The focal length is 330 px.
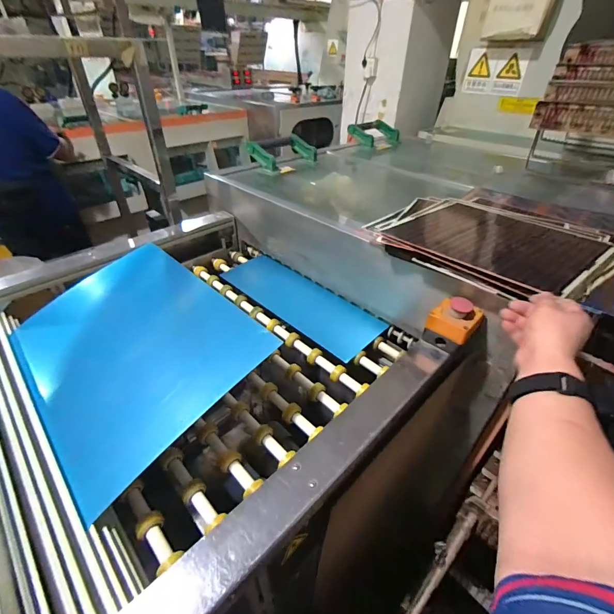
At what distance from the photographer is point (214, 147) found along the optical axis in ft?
7.59

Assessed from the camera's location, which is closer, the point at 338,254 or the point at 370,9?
the point at 338,254

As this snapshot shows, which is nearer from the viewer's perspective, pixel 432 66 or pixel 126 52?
pixel 126 52

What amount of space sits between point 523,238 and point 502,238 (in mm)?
45

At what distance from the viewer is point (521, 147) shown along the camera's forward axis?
155.6 cm

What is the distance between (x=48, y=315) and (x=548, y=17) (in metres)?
2.15

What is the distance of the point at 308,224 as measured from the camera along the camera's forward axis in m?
0.84

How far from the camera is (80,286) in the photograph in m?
0.72

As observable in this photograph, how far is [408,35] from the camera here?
1682 mm

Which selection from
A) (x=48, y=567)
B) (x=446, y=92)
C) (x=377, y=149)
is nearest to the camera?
(x=48, y=567)

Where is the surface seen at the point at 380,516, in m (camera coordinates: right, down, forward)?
(0.176, 0.502, 0.797)

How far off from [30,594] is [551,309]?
65.3 cm

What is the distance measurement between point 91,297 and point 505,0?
1992 millimetres

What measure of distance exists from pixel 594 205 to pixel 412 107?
120.7 cm

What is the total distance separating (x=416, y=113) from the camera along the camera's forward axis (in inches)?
76.96

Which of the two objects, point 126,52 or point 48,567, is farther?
point 126,52

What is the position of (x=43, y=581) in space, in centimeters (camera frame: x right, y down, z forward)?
(-28.0, 29.3, 35.3)

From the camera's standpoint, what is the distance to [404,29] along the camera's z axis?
167.2 centimetres

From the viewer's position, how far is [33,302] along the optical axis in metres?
0.76

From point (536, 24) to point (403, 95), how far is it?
625 millimetres

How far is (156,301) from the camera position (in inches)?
27.82

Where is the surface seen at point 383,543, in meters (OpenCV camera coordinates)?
(0.180, 0.556, 0.778)

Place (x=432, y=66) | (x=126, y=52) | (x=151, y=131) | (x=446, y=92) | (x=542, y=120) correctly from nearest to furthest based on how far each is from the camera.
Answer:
(x=126, y=52) < (x=151, y=131) < (x=542, y=120) < (x=432, y=66) < (x=446, y=92)
